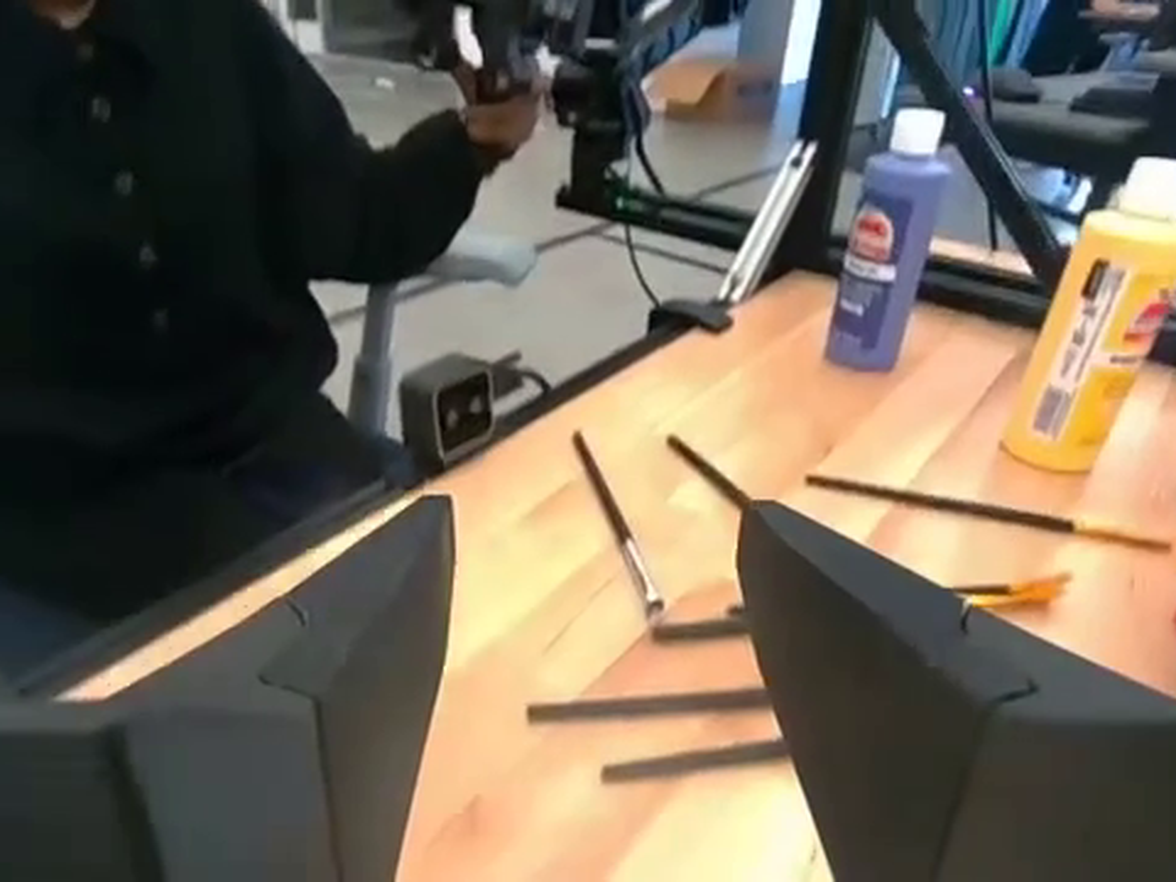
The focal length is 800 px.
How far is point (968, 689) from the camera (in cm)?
6.1
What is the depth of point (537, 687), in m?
0.311
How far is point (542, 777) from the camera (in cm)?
27.7
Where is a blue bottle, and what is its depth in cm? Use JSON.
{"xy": [902, 180], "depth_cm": 47.7}
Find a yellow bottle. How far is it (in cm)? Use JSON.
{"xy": [1138, 246], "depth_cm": 37.4}
